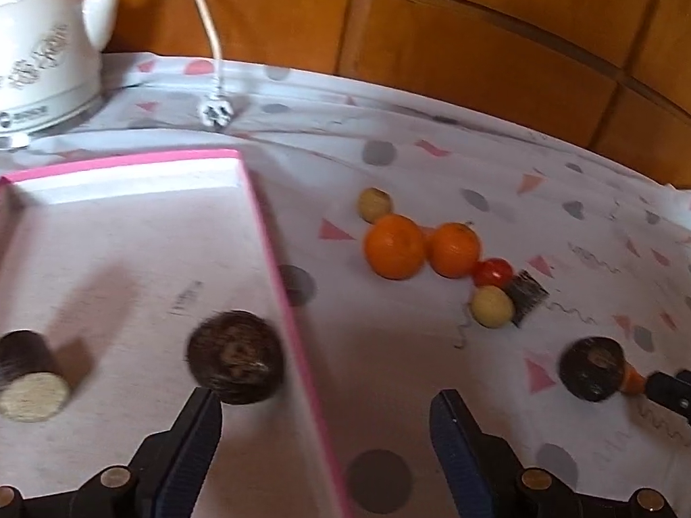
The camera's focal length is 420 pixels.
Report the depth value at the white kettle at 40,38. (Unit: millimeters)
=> 260 mm
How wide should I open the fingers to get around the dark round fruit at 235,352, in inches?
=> 1.6 in
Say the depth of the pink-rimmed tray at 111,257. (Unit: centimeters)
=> 22.9 cm
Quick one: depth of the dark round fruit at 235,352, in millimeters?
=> 174 mm
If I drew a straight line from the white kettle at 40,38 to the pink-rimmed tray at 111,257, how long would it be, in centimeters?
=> 24.4 cm
